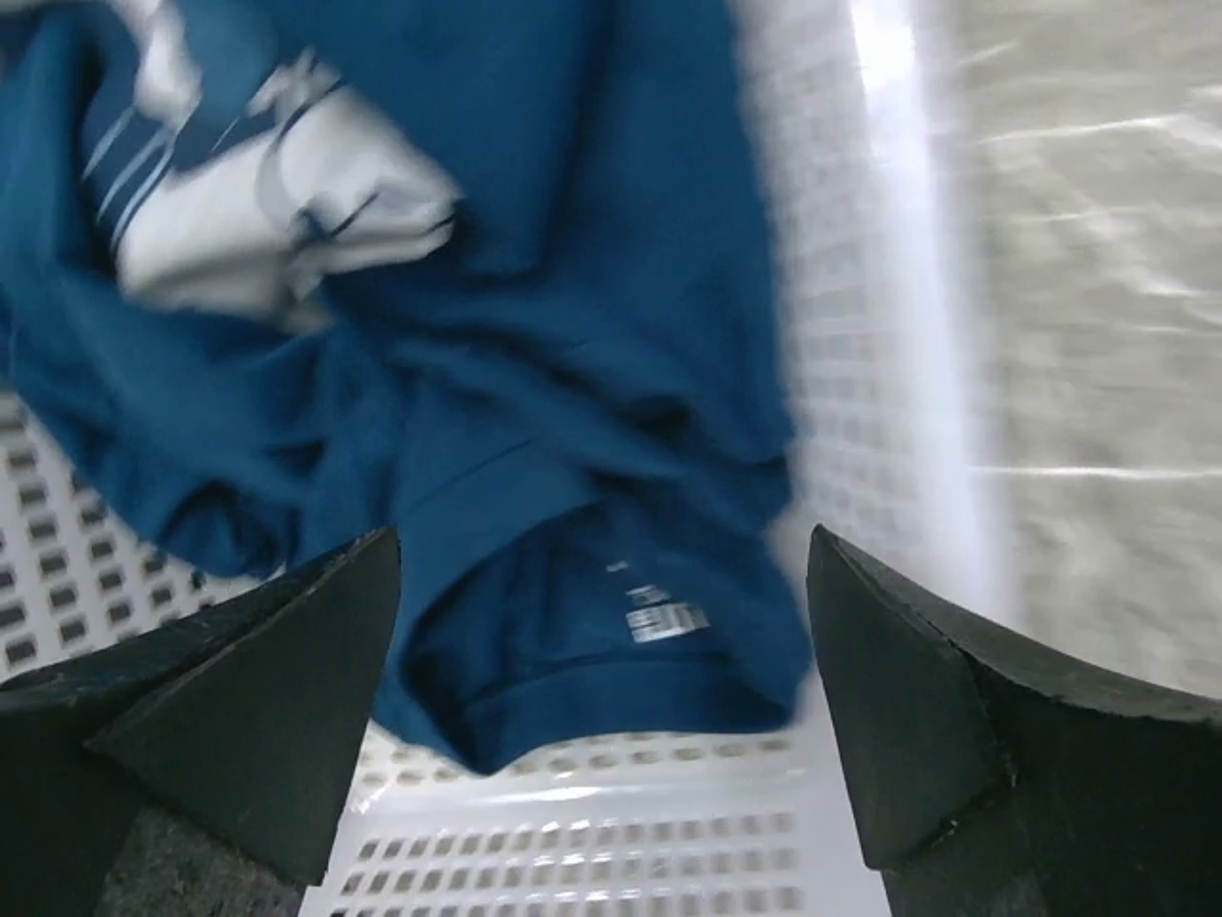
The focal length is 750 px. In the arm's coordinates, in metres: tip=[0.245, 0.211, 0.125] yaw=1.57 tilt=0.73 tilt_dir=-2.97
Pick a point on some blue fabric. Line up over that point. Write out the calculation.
Blue fabric: at (545, 400)
Going straight down, the gripper lands at: (647, 480)
Gap right in the picture: about -0.027 m
Gap up in the picture: about 0.024 m
Picture right, in the arm's axes = (cos(yaw), sin(yaw)) = (cos(1.57), sin(1.57)) = (0.001, 1.000)
Picture up, in the arm's axes = (-sin(yaw), cos(yaw)) = (-1.000, 0.001)
Move = gap right * picture right + gap up * picture up = -0.027 * (0.001, 1.000) + 0.024 * (-1.000, 0.001) = (-0.024, -0.027) m
Target = tip + move = (0.245, 0.211) + (-0.024, -0.027) = (0.221, 0.184) m
Distance to move = sqrt((-0.024)^2 + (-0.027)^2) = 0.036 m
Lined up before the move (within 0.02 m)? 0.036 >= 0.02, so no
